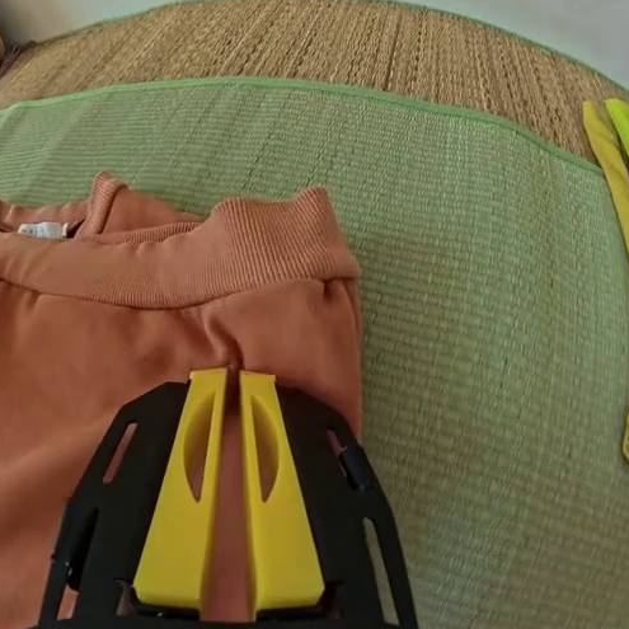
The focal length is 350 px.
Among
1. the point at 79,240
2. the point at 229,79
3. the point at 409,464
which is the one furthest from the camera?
the point at 229,79

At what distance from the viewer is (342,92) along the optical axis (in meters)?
0.321

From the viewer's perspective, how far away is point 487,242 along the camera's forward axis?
0.242m

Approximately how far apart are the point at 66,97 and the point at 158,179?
0.929 ft

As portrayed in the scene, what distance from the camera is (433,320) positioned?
0.723ft

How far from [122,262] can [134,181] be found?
0.379 feet

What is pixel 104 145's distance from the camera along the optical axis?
0.312 metres

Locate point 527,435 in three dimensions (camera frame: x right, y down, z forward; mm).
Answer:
(132, 64, 190)

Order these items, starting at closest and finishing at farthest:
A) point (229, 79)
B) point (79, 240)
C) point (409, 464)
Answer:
point (409, 464), point (79, 240), point (229, 79)

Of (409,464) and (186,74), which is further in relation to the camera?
(186,74)

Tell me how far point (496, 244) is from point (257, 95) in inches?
10.01

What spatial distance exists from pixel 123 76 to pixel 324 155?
317mm

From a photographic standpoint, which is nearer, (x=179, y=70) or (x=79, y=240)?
(x=79, y=240)

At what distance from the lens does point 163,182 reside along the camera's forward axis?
0.281 m

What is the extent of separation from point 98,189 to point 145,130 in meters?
0.118

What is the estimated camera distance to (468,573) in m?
0.157

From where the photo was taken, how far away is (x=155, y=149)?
11.83 inches

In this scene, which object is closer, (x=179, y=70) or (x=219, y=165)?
(x=219, y=165)

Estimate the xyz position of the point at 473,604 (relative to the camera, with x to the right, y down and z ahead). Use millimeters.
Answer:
(101, 152, 149)

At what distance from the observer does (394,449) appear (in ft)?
0.619

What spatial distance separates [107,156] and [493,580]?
0.461m

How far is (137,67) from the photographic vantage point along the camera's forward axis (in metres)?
0.376

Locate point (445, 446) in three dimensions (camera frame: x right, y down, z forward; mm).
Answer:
(77, 70, 188)
